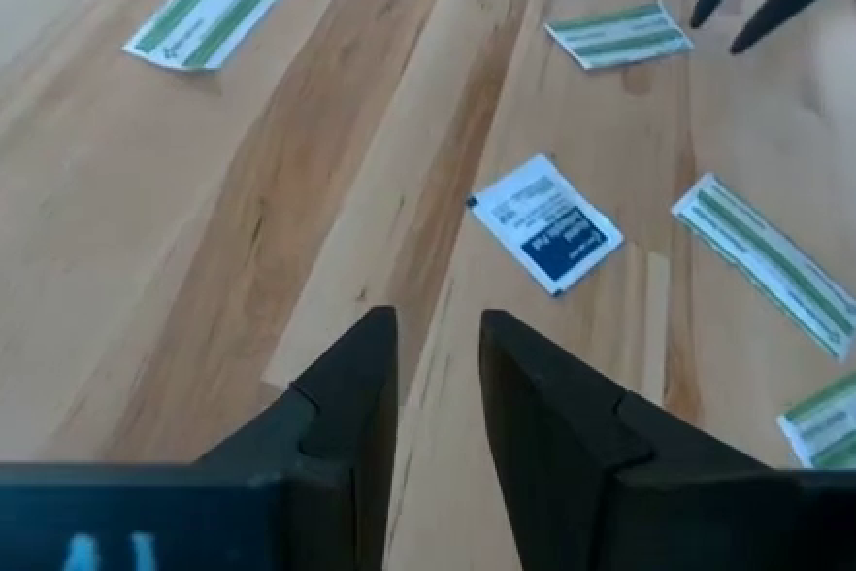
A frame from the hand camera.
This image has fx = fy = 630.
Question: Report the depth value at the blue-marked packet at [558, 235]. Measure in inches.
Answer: That's 10 in.

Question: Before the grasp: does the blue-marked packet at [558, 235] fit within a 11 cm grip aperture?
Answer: yes

